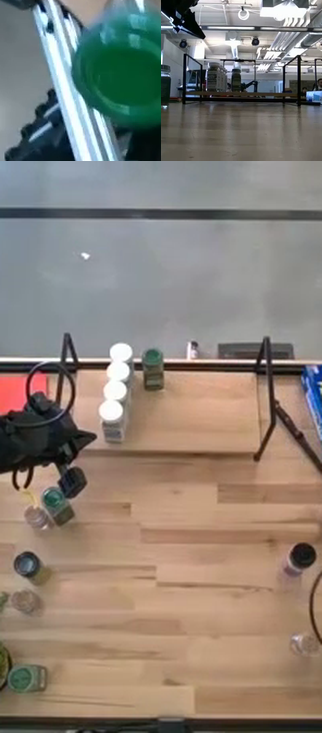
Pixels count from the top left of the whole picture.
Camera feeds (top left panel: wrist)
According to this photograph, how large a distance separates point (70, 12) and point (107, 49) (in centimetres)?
10.6

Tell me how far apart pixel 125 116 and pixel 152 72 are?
26 millimetres

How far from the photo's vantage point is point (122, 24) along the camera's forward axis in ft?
0.451

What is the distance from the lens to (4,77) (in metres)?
1.229

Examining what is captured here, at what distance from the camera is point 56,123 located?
1.083 feet

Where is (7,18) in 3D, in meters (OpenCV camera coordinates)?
(-0.205, -0.178, 1.095)

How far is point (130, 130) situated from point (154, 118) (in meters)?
0.064

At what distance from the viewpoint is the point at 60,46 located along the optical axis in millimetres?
230

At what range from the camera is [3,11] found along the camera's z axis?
1088 mm

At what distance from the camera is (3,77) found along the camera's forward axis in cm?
123.1

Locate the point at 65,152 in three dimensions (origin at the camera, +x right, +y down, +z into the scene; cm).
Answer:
(-1.2, 6.3, 30.9)

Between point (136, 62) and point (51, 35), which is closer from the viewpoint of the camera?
point (136, 62)

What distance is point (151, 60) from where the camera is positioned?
0.138 meters

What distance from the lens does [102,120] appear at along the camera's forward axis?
7.98 inches

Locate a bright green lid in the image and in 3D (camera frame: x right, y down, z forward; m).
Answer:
[140, 60], at (0.024, -0.008, 0.139)
